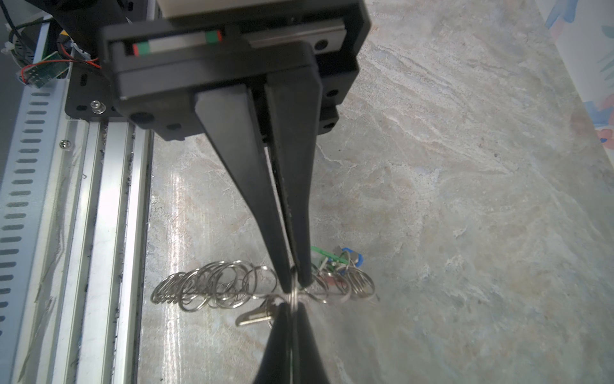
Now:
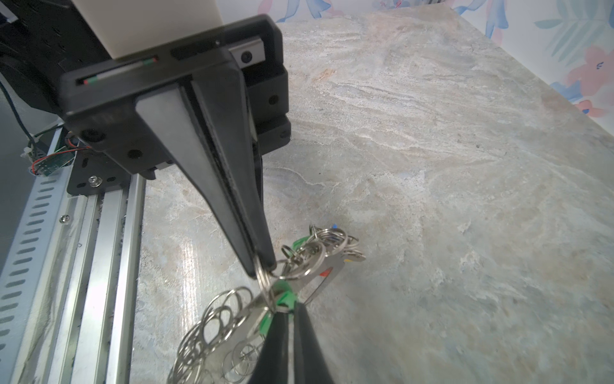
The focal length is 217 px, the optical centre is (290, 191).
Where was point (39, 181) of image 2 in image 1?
[30, 91]
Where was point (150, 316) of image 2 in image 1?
[160, 261]
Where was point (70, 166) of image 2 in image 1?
[65, 80]
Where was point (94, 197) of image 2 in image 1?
[96, 124]
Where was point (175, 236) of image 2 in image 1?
[186, 187]
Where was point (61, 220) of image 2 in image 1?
[62, 145]
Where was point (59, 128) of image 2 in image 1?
[46, 23]
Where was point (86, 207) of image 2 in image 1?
[88, 134]
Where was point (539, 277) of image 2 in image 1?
[504, 286]
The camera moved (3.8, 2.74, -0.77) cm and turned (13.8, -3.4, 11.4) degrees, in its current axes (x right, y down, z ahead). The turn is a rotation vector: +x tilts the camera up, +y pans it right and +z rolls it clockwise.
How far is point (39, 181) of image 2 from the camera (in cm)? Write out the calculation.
In image 1: (30, 91)
Lens distortion: small
Without the rotation = (30, 91) rotated by (-13.8, 3.4, -11.4) degrees = (62, 198)
Shift in x = 62 - 39 = 23 px
Pixels from centre = 62 - 290 = -228 px
Depth = (focal length · move right - pixels from centre · move ahead) / shift = (217 · 3.8 - (-228) · (-0.77)) / 23 = (824.6 - 175.56) / 23 = 649.04 / 23 = 28.2 cm
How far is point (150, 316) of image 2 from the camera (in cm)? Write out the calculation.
In image 1: (160, 261)
Lens distortion: small, but non-square pixels can throw off triangulation
Estimated depth ≈ 21.3 cm
